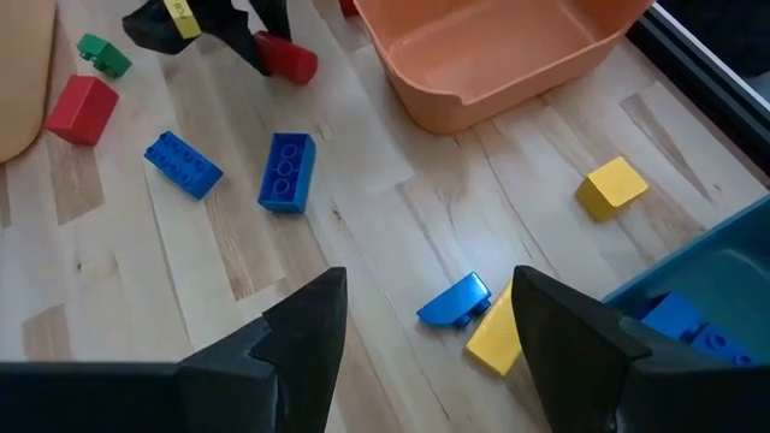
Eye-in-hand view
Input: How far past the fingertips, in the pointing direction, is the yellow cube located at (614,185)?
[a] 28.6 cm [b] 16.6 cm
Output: b
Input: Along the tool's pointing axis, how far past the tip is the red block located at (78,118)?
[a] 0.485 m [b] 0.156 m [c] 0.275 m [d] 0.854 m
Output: c
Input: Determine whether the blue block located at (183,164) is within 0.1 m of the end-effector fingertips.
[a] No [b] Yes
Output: a
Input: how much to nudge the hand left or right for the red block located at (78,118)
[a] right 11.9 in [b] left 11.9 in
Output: b
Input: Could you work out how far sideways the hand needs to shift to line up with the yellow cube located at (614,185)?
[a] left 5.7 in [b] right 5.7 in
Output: b
